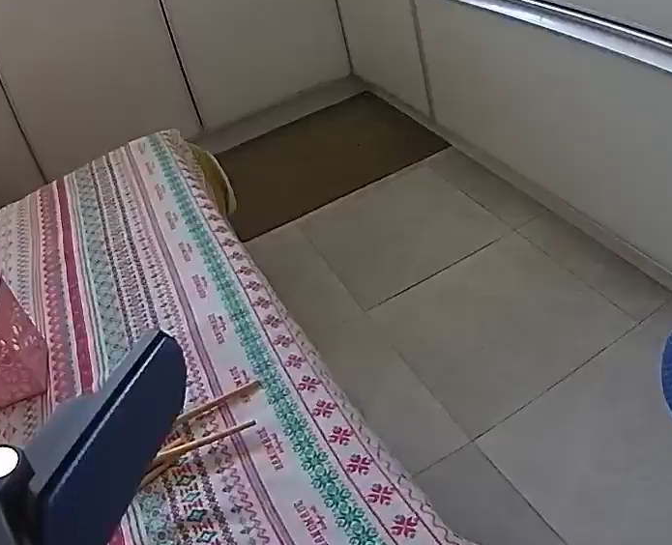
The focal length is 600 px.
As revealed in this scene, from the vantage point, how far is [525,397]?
0.757 metres

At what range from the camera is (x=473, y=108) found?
1.005 metres

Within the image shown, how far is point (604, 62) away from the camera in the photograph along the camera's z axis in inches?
25.39

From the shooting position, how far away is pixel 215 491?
40.2cm

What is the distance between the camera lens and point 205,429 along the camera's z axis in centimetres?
45.0

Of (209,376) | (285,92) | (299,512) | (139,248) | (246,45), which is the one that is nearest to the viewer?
(299,512)

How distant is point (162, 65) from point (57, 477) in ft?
4.342

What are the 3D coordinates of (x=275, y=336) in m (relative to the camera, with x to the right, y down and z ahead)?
(-0.053, 0.055, 0.509)

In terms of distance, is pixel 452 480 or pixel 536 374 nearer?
pixel 452 480

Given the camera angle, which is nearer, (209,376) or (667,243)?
(209,376)

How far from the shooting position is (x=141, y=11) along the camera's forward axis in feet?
3.821

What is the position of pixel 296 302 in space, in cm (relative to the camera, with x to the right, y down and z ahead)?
(-6.8, 5.2, 101.4)

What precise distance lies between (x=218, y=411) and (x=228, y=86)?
3.464 feet

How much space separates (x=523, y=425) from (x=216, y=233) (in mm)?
448

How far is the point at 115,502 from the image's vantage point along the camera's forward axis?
0.297ft

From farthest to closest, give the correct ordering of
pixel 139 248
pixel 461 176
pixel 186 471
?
pixel 461 176, pixel 139 248, pixel 186 471

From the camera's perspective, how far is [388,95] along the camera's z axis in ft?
4.470

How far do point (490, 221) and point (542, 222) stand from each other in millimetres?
94

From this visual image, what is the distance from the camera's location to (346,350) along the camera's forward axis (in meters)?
0.906

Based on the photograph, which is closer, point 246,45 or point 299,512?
point 299,512

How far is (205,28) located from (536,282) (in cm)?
90.3

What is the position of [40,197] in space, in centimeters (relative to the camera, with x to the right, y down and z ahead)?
(-44.6, -9.4, 81.1)

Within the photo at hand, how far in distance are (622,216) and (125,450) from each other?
81.3 centimetres
